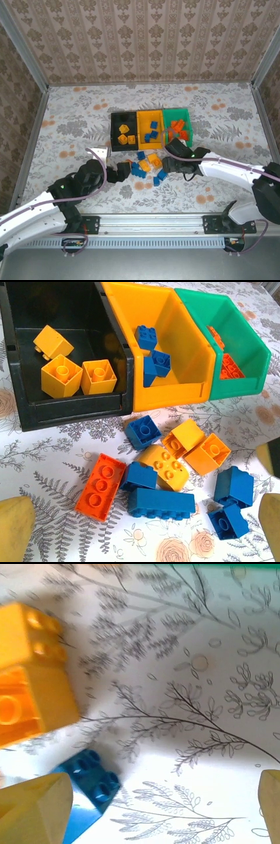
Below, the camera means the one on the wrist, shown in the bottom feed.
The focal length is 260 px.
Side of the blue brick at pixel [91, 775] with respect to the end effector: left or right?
left
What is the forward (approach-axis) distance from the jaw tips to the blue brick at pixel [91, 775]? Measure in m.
0.030m
